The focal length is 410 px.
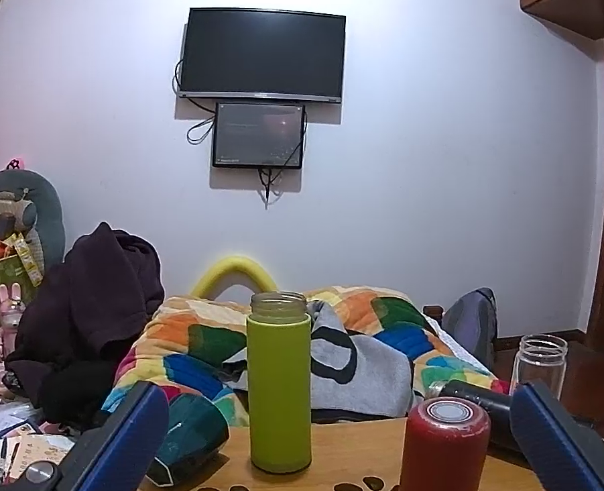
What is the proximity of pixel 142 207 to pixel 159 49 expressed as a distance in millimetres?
752

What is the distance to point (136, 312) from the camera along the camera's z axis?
99.3cm

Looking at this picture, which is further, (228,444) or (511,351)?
(511,351)

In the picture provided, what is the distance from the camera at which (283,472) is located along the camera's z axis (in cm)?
37.5

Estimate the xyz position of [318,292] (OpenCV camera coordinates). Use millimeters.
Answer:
(50, 148, 1292)

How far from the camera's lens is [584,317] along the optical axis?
2240 millimetres

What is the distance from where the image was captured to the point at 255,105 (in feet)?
5.795

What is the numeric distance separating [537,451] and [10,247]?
1.896 meters

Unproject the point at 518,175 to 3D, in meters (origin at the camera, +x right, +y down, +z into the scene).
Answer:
(1.193, -0.406, 2.050)

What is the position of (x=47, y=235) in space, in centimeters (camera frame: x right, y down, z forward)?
(-117.1, -6.2, 163.8)

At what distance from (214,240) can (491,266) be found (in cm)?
146.6

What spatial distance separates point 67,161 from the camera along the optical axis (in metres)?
1.733

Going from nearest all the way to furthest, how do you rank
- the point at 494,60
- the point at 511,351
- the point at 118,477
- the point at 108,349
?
the point at 118,477
the point at 108,349
the point at 494,60
the point at 511,351

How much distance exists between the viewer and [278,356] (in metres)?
0.365

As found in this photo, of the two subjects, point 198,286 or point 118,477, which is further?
point 198,286

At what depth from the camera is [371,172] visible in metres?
1.942

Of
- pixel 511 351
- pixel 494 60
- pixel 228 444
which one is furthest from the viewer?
pixel 511 351

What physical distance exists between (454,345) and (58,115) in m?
1.983

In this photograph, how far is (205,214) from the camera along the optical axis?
1.876 m

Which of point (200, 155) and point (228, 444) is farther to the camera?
point (200, 155)

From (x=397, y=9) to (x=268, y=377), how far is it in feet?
6.680

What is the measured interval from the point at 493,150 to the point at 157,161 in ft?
5.584

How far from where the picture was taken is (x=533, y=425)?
8.7cm
